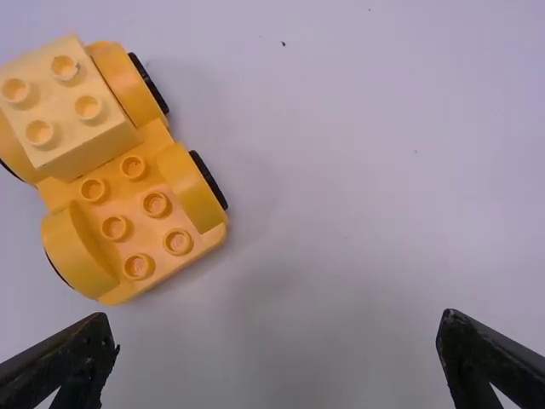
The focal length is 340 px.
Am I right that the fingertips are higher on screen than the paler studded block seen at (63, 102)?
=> No.
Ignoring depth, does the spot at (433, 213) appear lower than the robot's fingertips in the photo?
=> No.
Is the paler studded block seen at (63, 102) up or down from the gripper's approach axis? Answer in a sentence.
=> In gripper coordinates, pointing straight at the paler studded block seen at (63, 102) requires the gripper to move up.
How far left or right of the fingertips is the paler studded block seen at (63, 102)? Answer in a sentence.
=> For the fingers to line up with the paler studded block seen at (63, 102), the hand should shift 0.069 metres left.
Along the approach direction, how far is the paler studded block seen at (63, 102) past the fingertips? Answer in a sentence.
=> For the fingertips to be even with the paler studded block seen at (63, 102), the arm must advance 0.040 metres.
